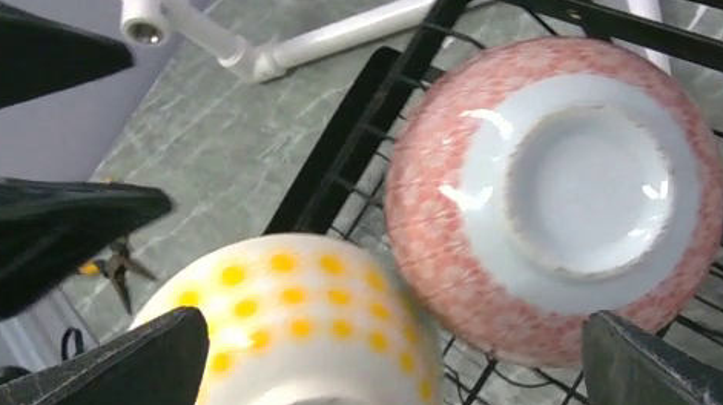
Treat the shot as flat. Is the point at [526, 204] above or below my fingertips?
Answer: Above.
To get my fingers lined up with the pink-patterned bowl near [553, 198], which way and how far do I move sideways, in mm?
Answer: 43 millimeters to the right.
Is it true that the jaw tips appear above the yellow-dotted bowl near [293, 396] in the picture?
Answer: Yes.
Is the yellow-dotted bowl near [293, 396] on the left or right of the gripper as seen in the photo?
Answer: Left.
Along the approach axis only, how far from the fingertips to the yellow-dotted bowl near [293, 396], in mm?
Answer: 5 millimeters.
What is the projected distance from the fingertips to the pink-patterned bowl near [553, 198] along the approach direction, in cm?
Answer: 4.6 centimeters.
